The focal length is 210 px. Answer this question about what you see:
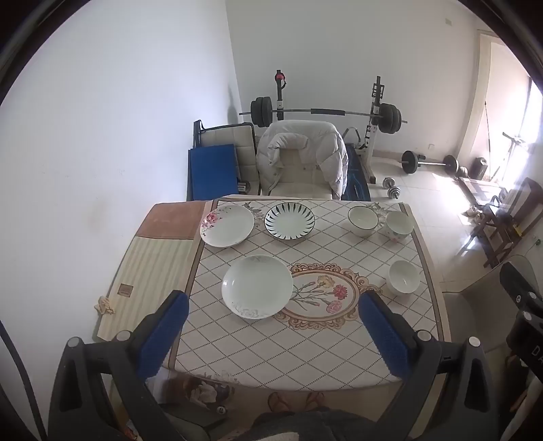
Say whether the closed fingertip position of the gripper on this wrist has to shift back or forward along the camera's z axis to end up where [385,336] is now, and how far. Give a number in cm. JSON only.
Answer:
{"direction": "back", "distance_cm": 4.5}

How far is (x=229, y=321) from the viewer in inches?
21.57

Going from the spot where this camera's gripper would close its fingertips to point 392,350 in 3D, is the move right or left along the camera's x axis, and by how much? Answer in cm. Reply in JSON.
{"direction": "right", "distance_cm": 5.9}

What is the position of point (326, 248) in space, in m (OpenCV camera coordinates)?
(0.181, 0.059, 0.683)

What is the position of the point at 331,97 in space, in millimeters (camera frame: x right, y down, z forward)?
(654, -1479, 1907)

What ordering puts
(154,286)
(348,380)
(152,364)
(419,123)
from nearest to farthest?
(152,364), (348,380), (154,286), (419,123)

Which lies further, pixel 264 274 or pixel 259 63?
pixel 259 63

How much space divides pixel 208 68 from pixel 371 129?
1.704 meters

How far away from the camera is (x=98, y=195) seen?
56.3cm

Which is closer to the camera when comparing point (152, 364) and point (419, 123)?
point (152, 364)

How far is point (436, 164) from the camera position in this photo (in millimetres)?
2113

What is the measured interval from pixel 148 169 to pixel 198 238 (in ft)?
1.524

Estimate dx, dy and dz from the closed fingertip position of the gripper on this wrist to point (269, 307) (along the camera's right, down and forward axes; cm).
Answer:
(-1.0, 18.5, 43.8)

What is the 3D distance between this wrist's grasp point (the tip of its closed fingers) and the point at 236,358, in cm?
47.2

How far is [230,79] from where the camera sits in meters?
1.696

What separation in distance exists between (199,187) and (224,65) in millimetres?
1319

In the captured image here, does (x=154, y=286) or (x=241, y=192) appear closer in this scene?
(x=154, y=286)

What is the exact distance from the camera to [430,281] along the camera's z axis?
547 mm

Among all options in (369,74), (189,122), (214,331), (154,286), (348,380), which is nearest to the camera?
(348,380)

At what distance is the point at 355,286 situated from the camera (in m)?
0.583

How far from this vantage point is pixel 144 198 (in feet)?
2.773

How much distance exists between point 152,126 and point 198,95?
584mm

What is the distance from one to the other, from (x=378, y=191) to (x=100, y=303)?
2.330m

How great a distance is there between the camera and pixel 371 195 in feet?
6.193

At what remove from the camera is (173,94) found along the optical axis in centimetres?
91.1

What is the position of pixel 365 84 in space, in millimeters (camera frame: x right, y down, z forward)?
(1019, -1607, 1702)

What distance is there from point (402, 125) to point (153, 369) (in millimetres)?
2869
